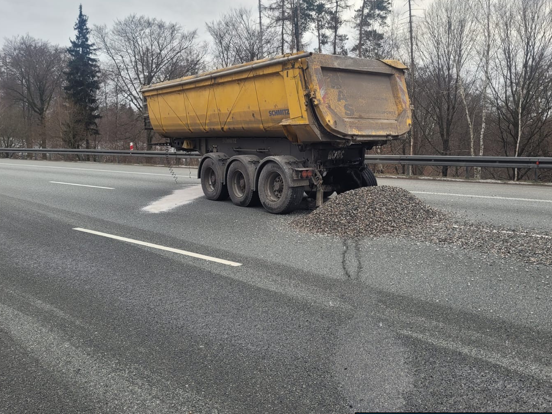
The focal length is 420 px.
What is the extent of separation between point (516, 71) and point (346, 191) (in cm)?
1605

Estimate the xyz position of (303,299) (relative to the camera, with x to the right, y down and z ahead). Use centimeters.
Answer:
(27, 89, 409)

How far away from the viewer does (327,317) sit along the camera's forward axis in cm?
366

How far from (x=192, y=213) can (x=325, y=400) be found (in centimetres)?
633

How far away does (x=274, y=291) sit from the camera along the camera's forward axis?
4.30m

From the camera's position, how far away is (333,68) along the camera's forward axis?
7538mm

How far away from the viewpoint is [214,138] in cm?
1068

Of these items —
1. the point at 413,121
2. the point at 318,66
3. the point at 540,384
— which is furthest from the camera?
the point at 413,121

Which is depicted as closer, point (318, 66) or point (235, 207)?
point (318, 66)

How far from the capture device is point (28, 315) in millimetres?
3881

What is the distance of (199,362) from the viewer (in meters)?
3.04

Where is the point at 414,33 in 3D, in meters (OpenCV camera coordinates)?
(7.68, -9.65, 23.01)

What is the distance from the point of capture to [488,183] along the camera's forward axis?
12.3 m

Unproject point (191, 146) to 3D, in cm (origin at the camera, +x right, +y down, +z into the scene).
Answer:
(-232, -167, 1173)

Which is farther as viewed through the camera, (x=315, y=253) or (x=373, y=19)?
(x=373, y=19)

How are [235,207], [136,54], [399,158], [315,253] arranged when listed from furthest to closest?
1. [136,54]
2. [399,158]
3. [235,207]
4. [315,253]

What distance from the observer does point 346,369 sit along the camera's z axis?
2.89 m

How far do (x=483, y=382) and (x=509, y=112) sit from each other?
868 inches

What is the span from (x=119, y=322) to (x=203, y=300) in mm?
772

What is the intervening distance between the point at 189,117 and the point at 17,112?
39711 mm

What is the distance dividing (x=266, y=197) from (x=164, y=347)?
17.6 ft

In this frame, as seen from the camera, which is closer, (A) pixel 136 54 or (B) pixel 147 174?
(B) pixel 147 174

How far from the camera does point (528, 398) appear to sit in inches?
98.4
